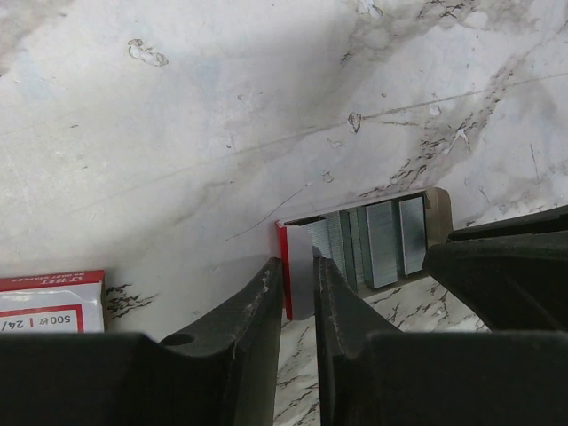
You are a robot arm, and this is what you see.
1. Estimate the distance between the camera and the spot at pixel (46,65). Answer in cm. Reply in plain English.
12.1 centimetres from the camera.
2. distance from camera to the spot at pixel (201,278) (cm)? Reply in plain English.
About 14.5 centimetres.
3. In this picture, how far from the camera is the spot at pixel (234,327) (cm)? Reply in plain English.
8.2 centimetres or so.
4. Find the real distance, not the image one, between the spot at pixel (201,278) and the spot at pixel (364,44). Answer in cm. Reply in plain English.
~11.1 centimetres
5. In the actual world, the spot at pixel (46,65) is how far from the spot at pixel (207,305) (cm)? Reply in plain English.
Looks like 9.3 centimetres.
